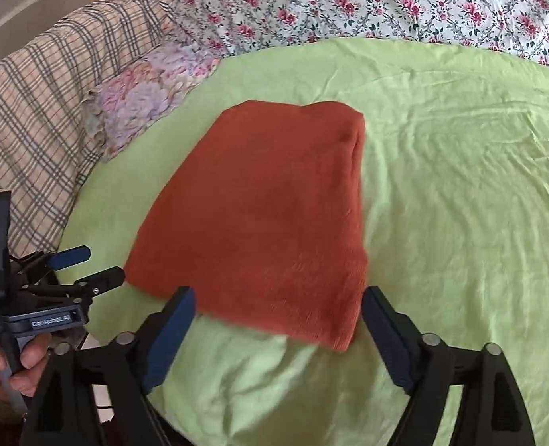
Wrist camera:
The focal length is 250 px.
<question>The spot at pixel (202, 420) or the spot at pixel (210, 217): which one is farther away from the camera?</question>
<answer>The more distant is the spot at pixel (210, 217).</answer>
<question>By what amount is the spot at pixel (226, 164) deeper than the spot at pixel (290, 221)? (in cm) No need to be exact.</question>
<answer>Close to 6 cm.</answer>
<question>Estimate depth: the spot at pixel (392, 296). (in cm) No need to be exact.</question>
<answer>I'd say 16 cm.</answer>
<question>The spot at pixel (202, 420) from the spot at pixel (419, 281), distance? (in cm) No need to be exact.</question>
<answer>The distance is about 20 cm.</answer>
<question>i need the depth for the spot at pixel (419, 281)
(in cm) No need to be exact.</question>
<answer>The depth is 15 cm.</answer>
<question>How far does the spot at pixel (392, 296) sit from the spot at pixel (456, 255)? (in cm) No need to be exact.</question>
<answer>They're about 6 cm apart.</answer>
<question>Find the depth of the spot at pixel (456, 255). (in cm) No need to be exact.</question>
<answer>Estimated at 15 cm.</answer>
